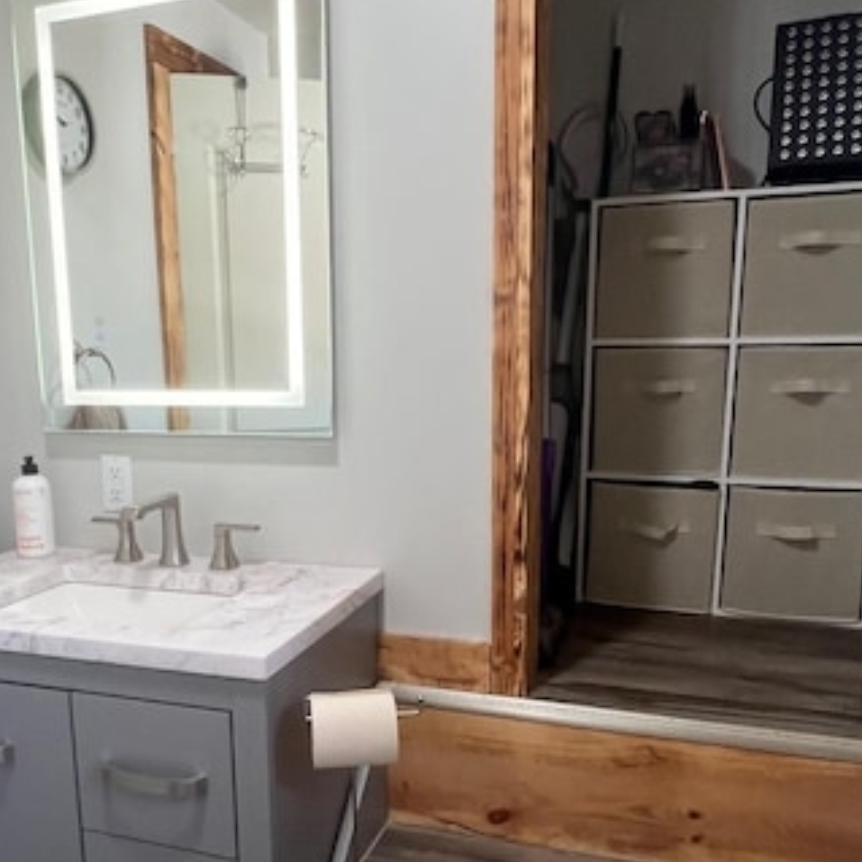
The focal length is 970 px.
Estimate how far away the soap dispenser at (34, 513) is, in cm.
203.7
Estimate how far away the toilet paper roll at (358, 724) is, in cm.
142.1
